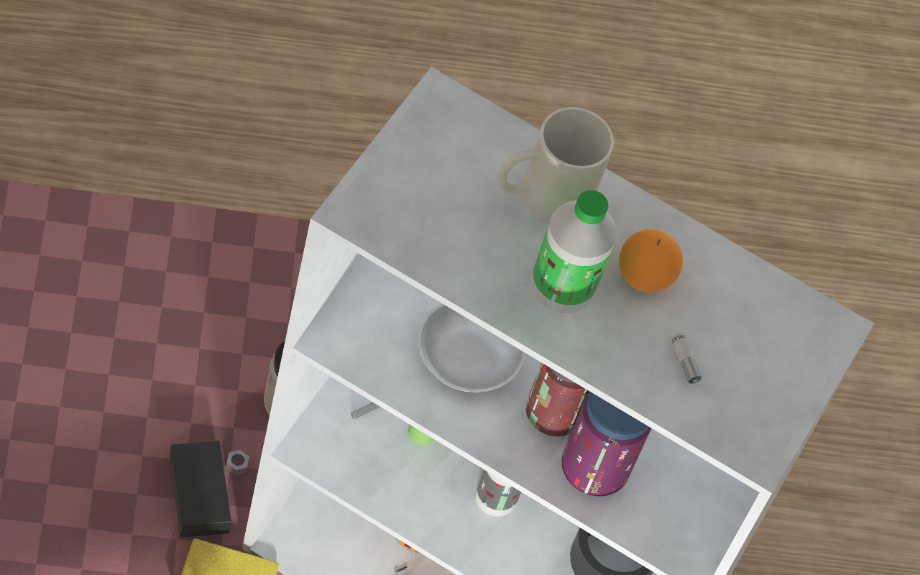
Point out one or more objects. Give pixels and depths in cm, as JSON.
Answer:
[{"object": "bowl", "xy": [466, 352], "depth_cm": 279.0}, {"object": "box", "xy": [200, 489], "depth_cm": 317.2}]

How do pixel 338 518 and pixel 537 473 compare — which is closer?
pixel 537 473

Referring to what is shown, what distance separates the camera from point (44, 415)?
3.23 metres

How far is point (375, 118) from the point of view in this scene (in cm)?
450.5

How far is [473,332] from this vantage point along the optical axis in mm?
2805

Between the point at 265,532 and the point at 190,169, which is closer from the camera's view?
the point at 265,532

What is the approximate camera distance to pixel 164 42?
451.7cm

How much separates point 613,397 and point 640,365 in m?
0.05

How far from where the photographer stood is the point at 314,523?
3.20 metres

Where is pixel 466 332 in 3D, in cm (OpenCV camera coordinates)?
(0.7, 4.8, 280.4)

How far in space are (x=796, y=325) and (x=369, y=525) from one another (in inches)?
31.66

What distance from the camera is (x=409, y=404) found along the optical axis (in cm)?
275.0

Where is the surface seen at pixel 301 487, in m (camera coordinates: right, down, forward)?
(-0.196, 0.247, 3.221)

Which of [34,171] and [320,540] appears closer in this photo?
[320,540]

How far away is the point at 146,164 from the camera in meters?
4.38

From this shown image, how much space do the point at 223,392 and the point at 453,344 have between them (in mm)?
577

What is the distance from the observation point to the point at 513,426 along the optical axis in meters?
2.76

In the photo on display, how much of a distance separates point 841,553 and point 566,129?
5.864 feet
